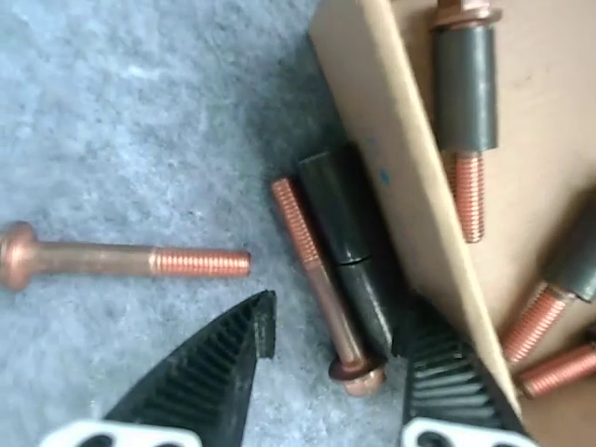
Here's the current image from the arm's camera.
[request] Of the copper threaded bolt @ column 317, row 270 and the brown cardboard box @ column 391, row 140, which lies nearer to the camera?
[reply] The brown cardboard box
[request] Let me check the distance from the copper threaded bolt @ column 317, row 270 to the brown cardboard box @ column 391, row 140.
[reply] Around 5.4 cm
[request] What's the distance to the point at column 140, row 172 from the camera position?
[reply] Around 12.9 cm
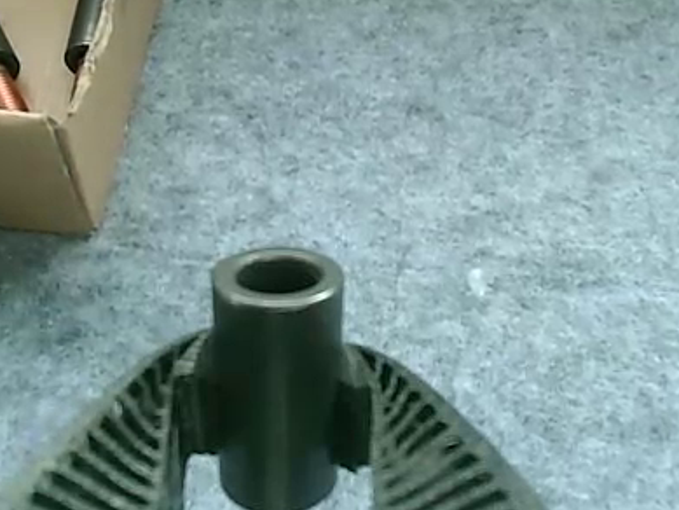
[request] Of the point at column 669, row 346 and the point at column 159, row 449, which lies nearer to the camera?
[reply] The point at column 159, row 449
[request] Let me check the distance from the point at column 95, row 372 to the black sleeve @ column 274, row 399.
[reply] Around 11.6 cm
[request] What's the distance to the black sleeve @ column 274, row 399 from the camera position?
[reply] Around 10.4 cm
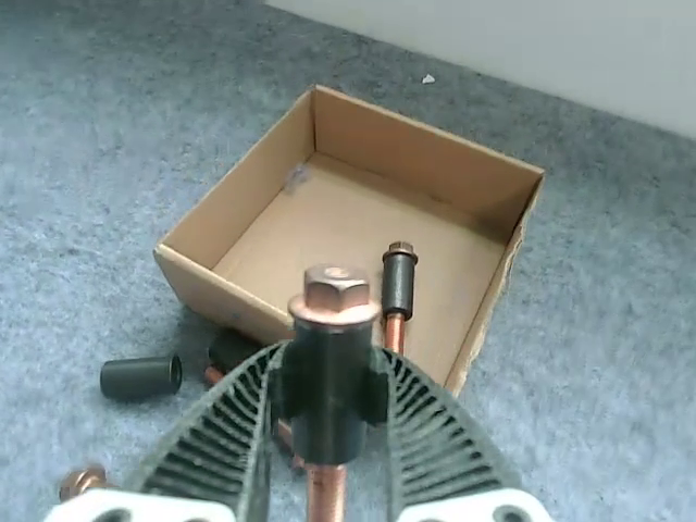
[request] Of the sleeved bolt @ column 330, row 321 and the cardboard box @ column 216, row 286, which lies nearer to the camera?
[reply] The sleeved bolt
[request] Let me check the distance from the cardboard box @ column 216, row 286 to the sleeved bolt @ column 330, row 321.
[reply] Around 13.5 cm
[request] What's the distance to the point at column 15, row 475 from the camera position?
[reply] Around 22.5 cm
